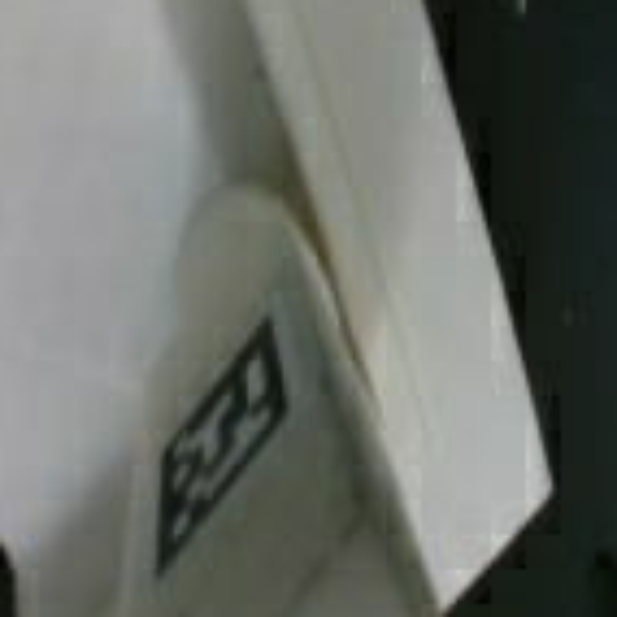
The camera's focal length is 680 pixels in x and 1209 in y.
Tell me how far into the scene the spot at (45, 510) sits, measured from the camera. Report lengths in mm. Close to 156 millimeters.
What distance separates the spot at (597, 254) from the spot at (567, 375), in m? Roughly 0.018 meters in a straight line.
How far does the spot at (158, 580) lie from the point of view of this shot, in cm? That's 8.5 centimeters.
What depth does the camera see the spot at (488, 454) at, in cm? Looks like 14.5 centimeters.
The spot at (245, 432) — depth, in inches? Depth: 3.5 inches.
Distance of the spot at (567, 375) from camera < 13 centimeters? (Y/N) N
